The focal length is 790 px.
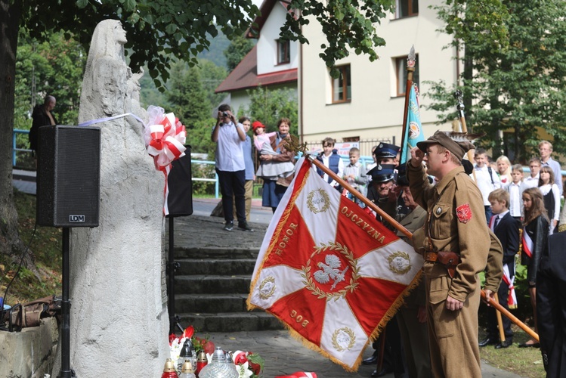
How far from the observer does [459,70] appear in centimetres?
3143

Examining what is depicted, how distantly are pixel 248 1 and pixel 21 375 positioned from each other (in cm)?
645

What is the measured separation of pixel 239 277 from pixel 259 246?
1071 millimetres

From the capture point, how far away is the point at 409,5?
3410 centimetres

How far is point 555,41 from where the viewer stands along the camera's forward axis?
2414cm

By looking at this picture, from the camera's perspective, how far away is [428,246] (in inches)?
245

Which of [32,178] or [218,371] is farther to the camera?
[32,178]

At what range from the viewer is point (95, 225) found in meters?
4.79

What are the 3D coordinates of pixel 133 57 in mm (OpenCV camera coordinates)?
(-2115, -1864, 11218)

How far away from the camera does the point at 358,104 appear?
120 feet

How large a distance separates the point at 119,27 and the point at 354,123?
32.1m

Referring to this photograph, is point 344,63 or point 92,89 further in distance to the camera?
point 344,63

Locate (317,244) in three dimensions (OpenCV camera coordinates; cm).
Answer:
(34, 54, 770)

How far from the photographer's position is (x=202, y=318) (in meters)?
10.1

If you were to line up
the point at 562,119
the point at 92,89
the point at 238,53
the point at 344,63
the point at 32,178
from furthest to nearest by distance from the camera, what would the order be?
the point at 238,53 > the point at 344,63 > the point at 562,119 > the point at 32,178 > the point at 92,89

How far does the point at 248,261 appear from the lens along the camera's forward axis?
1148 cm

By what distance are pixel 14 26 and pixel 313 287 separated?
5690mm

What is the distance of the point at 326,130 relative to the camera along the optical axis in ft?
126

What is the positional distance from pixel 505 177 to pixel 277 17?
34.7 metres

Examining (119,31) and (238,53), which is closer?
(119,31)

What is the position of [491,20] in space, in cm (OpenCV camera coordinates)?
(333, -269, 1268)

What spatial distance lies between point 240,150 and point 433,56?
21.1 meters

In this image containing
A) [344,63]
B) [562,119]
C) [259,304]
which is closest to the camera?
[259,304]
